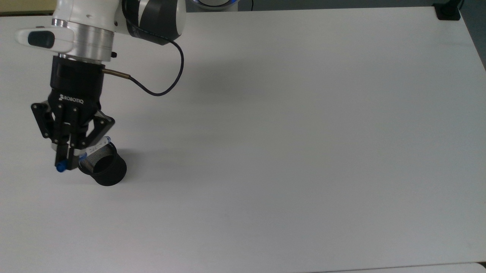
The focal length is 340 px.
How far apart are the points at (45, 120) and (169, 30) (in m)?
0.246
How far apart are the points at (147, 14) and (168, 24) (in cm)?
3.6
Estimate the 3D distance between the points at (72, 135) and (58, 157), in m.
0.045
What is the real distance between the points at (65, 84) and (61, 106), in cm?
4.3
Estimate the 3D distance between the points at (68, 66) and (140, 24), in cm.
13.9
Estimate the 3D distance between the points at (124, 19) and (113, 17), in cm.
4.7
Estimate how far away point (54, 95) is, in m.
0.526
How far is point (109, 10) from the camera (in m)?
0.502
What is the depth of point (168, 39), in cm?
59.3
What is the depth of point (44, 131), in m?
0.534
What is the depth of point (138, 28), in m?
0.572
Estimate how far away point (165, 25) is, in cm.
56.1
